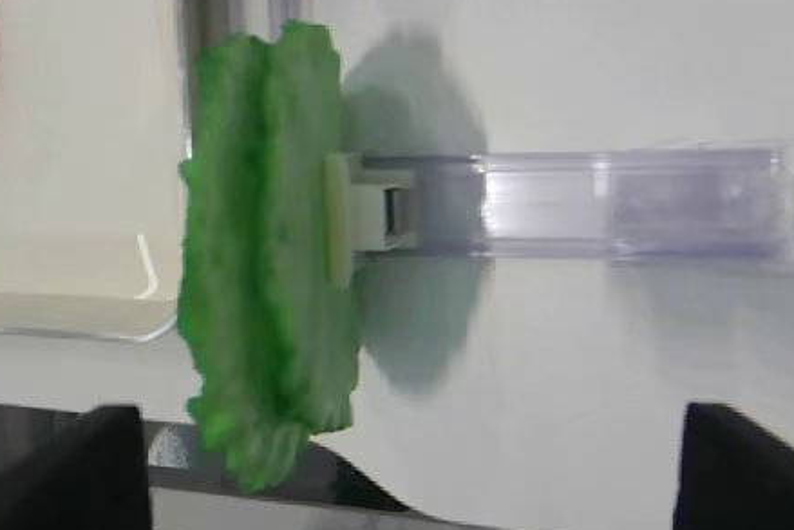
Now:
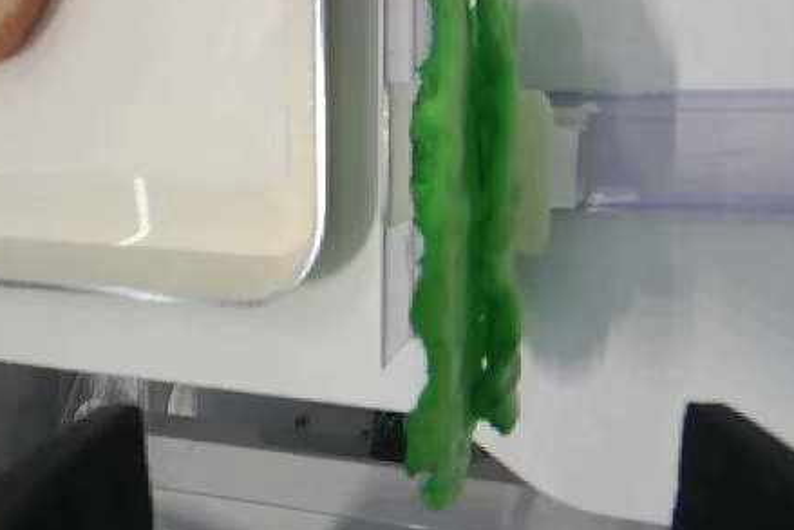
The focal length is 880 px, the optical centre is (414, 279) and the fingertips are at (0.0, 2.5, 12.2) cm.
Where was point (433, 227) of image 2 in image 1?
[190, 255]
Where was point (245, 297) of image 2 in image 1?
[135, 334]
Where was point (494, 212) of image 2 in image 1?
[259, 247]
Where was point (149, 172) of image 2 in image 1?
[60, 231]
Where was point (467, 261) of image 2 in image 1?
[240, 285]
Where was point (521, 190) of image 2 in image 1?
[293, 232]
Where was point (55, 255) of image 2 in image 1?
out of view
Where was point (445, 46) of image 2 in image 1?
[206, 121]
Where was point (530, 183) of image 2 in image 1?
[336, 230]
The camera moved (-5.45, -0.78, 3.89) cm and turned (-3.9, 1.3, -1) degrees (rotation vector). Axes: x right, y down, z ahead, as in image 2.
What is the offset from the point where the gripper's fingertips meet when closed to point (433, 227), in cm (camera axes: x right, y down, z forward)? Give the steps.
In image 1: (190, 255)
Lens distortion: small
Without the rotation = (190, 255) rotated by (3.9, -1.3, 1) degrees = (169, 190)
Shift in x = 169 − 433 = -264 px
Pixels from centre = 169 − 414 = -245 px
Depth = (focal length × move right − pixels from centre × move ahead) / shift = (880 × (-5.45) − (-245) × 3.89) / (-264) = (-4796 − (-953.05)) / (-264) = -3842.95 / (-264) = 14.6 cm
Right of the camera = (x − centre x) × depth / focal length = (433 − 414) × 14.6 / 880 = 0.3 cm
Down from the camera = (y − centre y) × depth / focal length = (227 − 279) × 14.6 / 880 = -0.9 cm
From the fingertips = (right, down, depth) − fingertips = (0.3, -0.9, 14.6) − (0.0, 2.5, 12.2) = (0.3, -3.4, 2.4) cm
Between the fingers? no
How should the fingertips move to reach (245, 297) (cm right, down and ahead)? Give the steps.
In image 1: (135, 334)
Lens distortion: small
Without the rotation = (135, 334) rotated by (3.9, -1.3, 1) degrees = (113, 269)
Shift in x = 113 − 245 = -132 px
Pixels from centre = 113 − 414 = -301 px
Depth = (focal length × move right − pixels from centre × move ahead) / shift = (880 × (-5.45) − (-301) × 3.89) / (-132) = (-4796 − (-1170.89)) / (-132) = -3625.11 / (-132) = 27.5 cm
Right of the camera = (x − centre x) × depth / focal length = (245 − 414) × 27.5 / 880 = -5.3 cm
Down from the camera = (y − centre y) × depth / focal length = (297 − 279) × 27.5 / 880 = 0.6 cm
From the fingertips = (right, down, depth) − fingertips = (-5.3, 0.6, 27.5) − (0.0, 2.5, 12.2) = (-5.3, -1.9, 15.3) cm
Between the fingers? no
